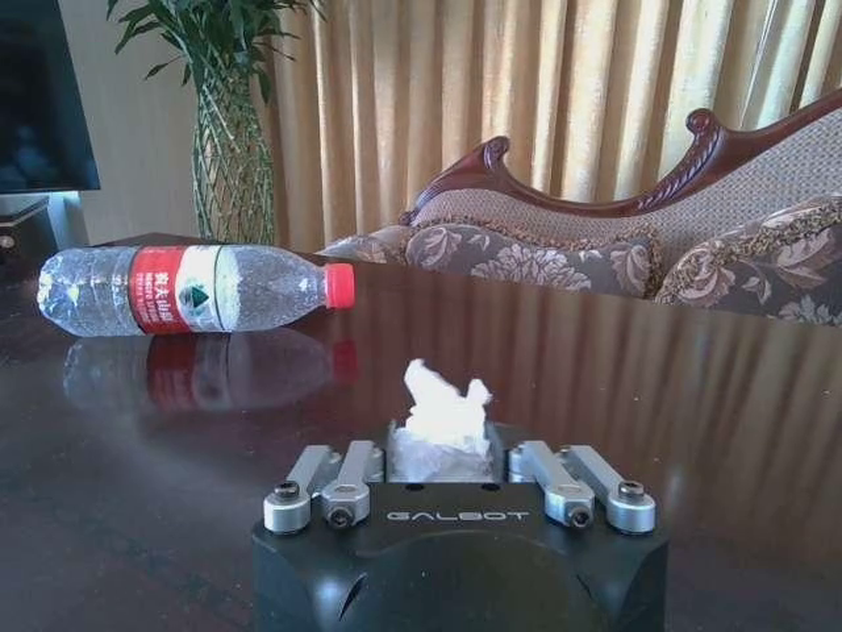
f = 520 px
The bottle at pixel x=171, y=289 width?
A: 6cm
B: 8cm
A
How far back from the lens is the bottle at pixel x=171, y=289?
A: 15cm
B: 34cm
B
How long is the bottle at pixel x=171, y=289 in actual size?
A: 34cm
B: 20cm
B
